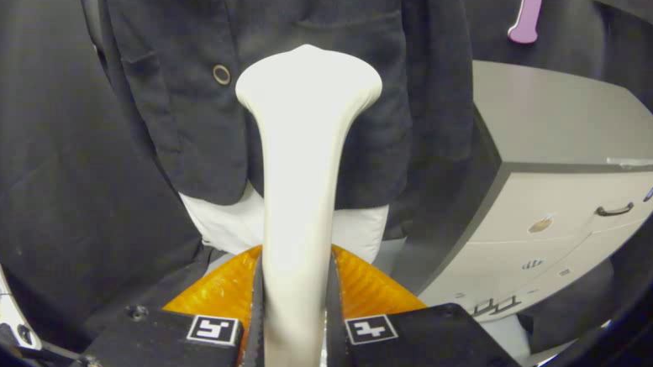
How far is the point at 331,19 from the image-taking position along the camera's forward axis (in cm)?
18.7

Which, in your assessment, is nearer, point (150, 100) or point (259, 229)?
point (150, 100)

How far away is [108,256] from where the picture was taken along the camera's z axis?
0.885 metres

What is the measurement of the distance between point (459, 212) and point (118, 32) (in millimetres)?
549

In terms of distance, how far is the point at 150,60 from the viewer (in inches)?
9.40

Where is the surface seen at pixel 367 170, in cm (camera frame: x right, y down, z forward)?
(4.3, -1.4, 28.4)

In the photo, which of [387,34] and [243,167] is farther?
[243,167]

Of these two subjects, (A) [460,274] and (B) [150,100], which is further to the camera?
(A) [460,274]

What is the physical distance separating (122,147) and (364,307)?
1.085m

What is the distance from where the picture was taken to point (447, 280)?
0.449m

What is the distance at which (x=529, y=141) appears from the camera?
0.726ft

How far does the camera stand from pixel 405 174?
0.991 ft

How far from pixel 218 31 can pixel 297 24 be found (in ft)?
0.271

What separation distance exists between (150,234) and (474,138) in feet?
4.372

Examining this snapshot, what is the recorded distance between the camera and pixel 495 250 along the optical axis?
34.2 centimetres

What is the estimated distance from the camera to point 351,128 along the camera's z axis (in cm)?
25.2

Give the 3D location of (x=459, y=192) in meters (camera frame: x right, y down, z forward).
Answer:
(0.184, 0.022, 0.345)

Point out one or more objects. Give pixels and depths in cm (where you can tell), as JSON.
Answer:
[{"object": "steamer", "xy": [300, 170], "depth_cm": 12.4}, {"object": "grey cabinet", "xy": [561, 170]}]
